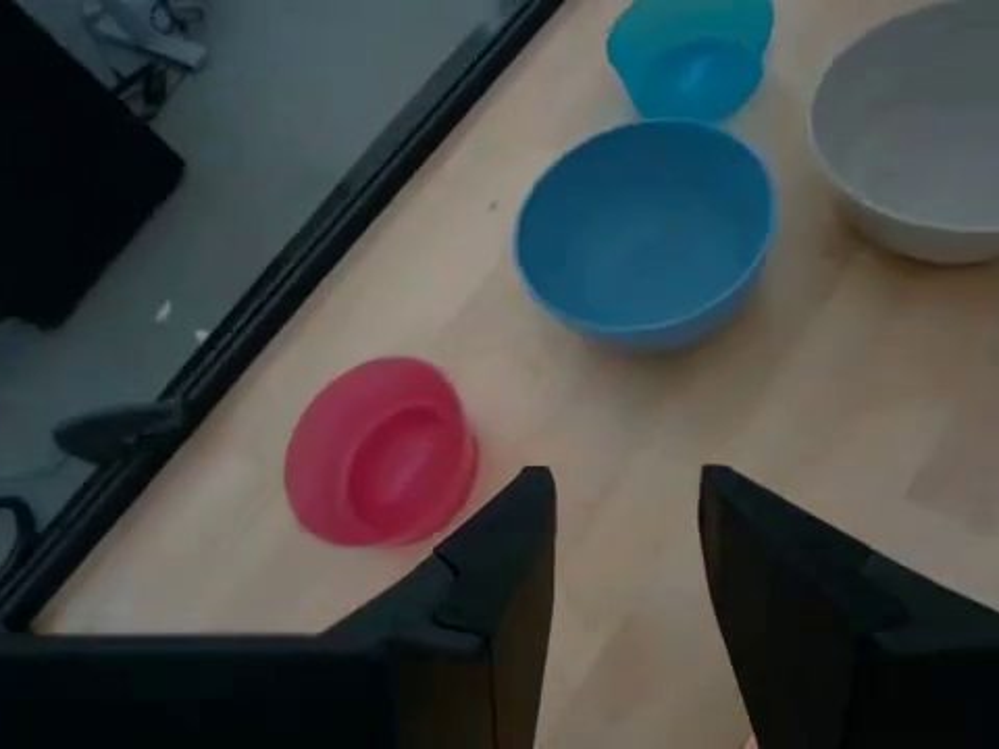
To put the blue bowl at (646, 215) at the pink-red bowl at (383, 448), which way in the frame must it move? Pick up or down.
a. down
b. up
a. down

Horizontally in the image, is the blue bowl at (646, 215) on the left or the right of the pink-red bowl at (383, 448)?
a. right
b. left
a. right

Is the width of the pink-red bowl at (383, 448) shorter than 0.08 m?
a. Yes
b. No
b. No

